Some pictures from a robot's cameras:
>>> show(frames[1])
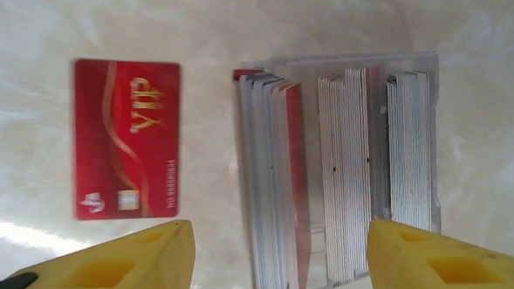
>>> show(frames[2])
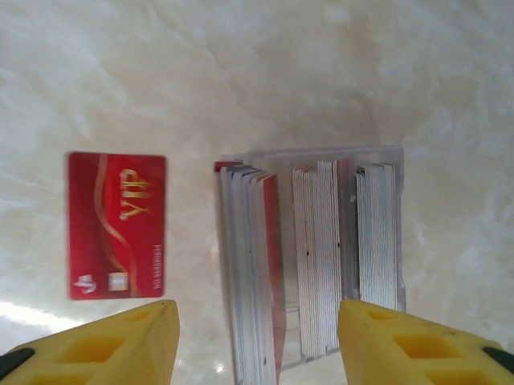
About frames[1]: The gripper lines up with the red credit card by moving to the left.
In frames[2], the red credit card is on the left.
